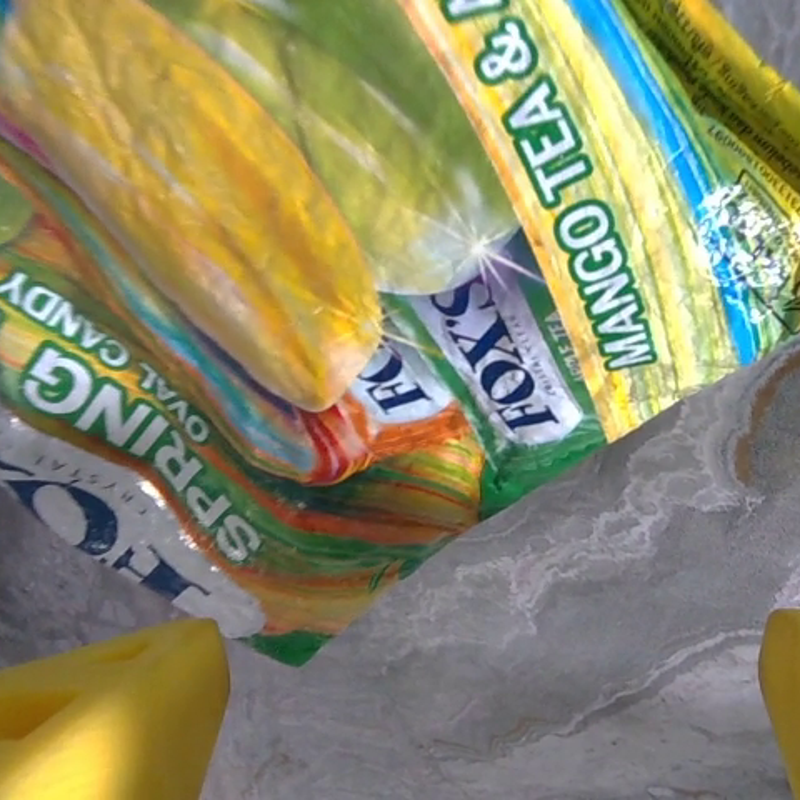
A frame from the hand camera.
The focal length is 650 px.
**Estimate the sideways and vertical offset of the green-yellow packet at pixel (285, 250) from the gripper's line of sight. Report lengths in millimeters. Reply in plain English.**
You'd go 24mm left and 56mm up.

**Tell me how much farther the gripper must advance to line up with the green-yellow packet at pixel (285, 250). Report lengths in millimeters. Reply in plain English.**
Something like 6mm.

